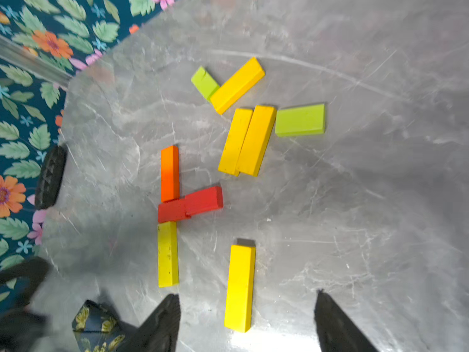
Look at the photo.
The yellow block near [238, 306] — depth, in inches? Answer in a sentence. The camera is separated from the yellow block near [238, 306] by 10.2 in.
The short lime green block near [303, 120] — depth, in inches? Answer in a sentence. The camera is separated from the short lime green block near [303, 120] by 10.3 in.
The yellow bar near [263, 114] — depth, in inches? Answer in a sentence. The camera is separated from the yellow bar near [263, 114] by 11.3 in.
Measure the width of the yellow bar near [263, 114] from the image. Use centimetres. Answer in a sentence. Width-wise, the yellow bar near [263, 114] comes in at 3.2 cm.
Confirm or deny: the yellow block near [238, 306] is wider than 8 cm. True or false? false
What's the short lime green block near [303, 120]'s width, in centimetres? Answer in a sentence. The width of the short lime green block near [303, 120] is 3.4 cm.
